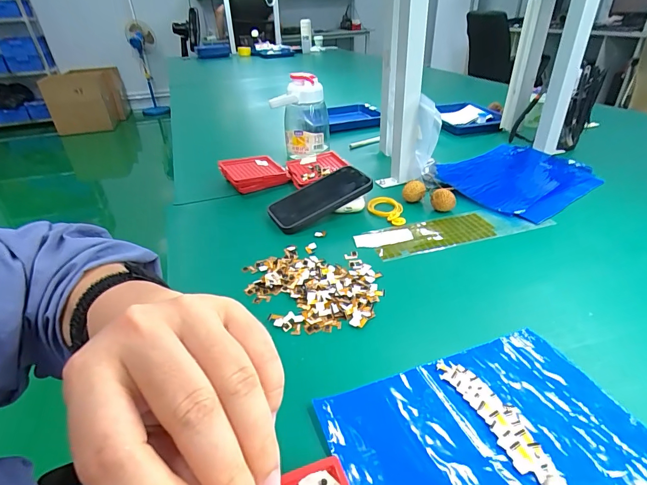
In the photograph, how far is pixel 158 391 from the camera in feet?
0.399

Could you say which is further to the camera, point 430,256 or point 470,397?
point 430,256

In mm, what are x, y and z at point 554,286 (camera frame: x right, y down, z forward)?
(276, 52, 438)

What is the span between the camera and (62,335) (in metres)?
0.248

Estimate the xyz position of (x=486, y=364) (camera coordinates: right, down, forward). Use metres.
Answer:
(0.149, 0.112, 0.335)

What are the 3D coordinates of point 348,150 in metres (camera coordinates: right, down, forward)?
(0.053, -0.199, 0.794)

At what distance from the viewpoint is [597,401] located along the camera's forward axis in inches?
11.85

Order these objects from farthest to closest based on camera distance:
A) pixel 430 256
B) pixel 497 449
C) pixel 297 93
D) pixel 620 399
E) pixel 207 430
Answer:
1. pixel 297 93
2. pixel 430 256
3. pixel 620 399
4. pixel 497 449
5. pixel 207 430

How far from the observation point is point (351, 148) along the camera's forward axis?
80.2cm

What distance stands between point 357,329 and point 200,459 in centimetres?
26.8

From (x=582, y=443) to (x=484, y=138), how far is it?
74.3 cm

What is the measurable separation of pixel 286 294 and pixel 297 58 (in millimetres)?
2267

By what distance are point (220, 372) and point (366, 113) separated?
981 millimetres

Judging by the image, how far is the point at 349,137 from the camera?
2.927 feet

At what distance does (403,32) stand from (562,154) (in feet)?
1.511

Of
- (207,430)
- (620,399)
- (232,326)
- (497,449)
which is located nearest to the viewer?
(207,430)

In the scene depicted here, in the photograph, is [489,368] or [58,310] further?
[489,368]

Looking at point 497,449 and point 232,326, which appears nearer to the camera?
point 232,326

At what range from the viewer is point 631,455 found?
261mm

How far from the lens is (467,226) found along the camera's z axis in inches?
21.81

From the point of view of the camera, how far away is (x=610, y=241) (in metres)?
0.500

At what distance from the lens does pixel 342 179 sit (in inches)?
22.90

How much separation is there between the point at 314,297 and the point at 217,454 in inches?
11.22
